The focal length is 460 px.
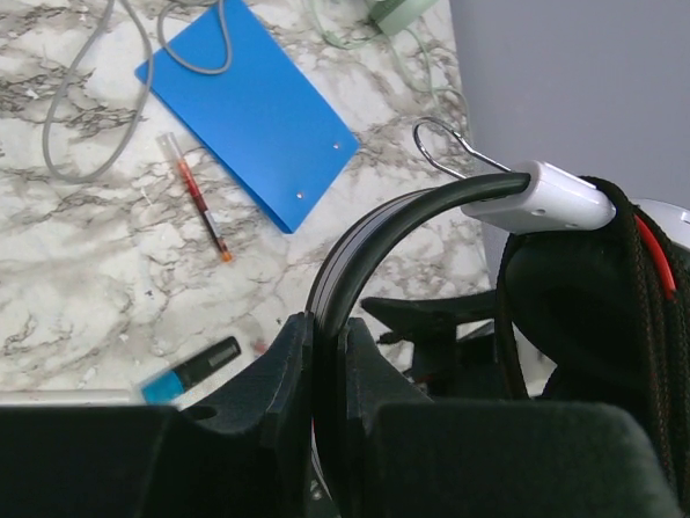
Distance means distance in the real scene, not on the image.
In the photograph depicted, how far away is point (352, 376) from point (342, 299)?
0.039 meters

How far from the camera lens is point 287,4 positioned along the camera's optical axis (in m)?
0.558

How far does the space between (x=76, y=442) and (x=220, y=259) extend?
47.5cm

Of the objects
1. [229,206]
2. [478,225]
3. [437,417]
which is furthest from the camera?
[478,225]

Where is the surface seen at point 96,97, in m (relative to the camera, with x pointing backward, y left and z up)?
(-0.417, 0.227, 0.147)

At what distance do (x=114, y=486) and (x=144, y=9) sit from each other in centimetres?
52.2

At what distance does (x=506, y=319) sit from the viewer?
0.673ft

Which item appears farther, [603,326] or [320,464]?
[603,326]

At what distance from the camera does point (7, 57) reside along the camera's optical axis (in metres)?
0.374

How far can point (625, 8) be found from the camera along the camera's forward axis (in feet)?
2.069

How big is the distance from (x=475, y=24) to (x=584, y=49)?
0.201m

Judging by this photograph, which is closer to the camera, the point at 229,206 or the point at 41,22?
the point at 41,22

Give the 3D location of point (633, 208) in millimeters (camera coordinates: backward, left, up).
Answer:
(-151, -98, 17)

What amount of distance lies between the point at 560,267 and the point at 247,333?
40.1cm

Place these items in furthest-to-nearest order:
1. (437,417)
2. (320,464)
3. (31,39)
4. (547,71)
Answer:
(547,71) > (31,39) > (320,464) > (437,417)

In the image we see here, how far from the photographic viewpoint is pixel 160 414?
33 millimetres

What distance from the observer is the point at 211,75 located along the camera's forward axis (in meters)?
0.482

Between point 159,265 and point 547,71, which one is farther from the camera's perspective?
point 547,71

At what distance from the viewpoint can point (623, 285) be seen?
0.492 feet

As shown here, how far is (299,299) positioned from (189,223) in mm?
162

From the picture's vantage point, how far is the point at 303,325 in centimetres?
12.7

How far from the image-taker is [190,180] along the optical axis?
0.466m

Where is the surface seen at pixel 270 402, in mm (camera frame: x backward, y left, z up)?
(-76, 13, -24)
